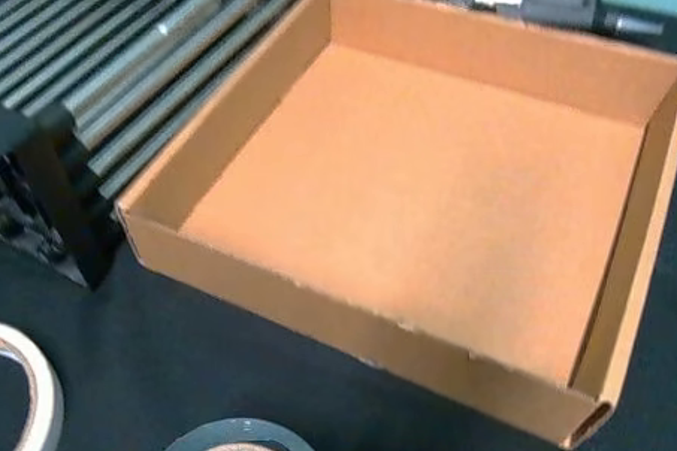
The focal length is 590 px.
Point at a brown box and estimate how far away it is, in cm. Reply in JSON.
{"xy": [423, 182], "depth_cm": 29.4}
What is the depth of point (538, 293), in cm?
25.4
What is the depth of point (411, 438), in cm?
22.2
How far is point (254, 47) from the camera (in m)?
0.308
